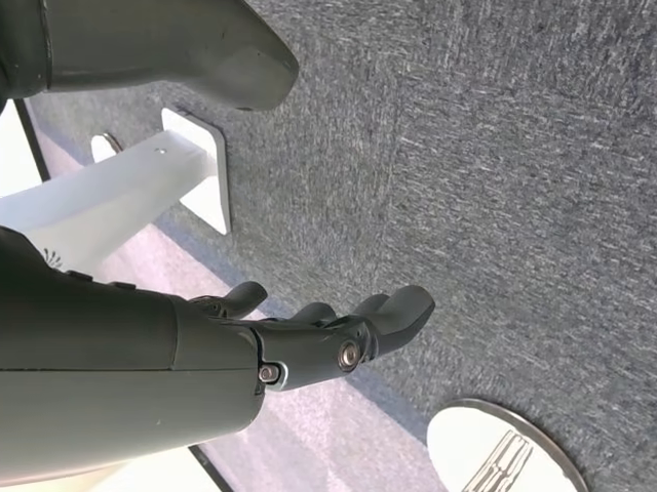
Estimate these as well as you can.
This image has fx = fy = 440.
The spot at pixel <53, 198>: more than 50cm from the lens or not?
yes

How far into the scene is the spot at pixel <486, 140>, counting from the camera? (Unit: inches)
25.0

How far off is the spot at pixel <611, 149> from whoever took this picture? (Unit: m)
0.530

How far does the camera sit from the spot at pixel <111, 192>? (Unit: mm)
1005

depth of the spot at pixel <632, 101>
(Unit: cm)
49.8

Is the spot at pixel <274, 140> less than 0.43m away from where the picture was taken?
no

